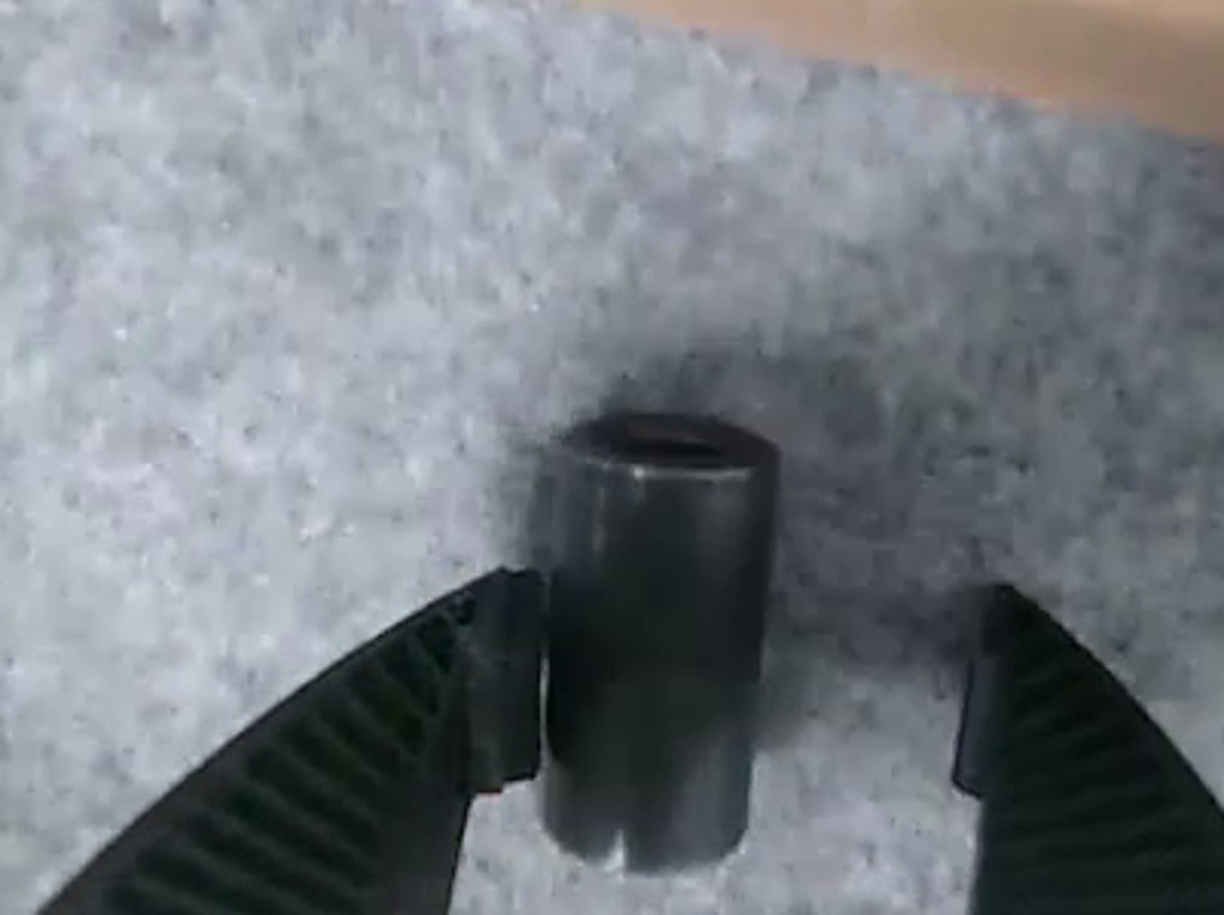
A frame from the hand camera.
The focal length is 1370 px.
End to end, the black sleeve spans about 1.4 inches.
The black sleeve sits 4.2 inches from the camera.
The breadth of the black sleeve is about 0.7 inches.
